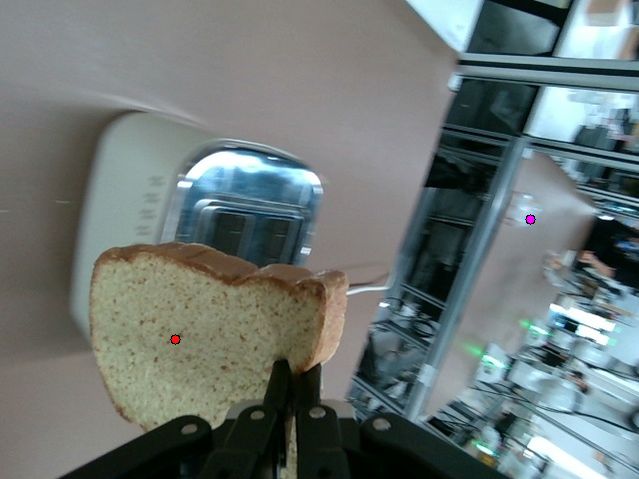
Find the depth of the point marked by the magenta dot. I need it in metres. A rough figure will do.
Approximately 1.57 m

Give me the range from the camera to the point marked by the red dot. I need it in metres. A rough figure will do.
Approximately 0.17 m

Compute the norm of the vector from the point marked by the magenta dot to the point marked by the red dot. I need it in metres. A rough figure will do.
Approximately 1.67 m

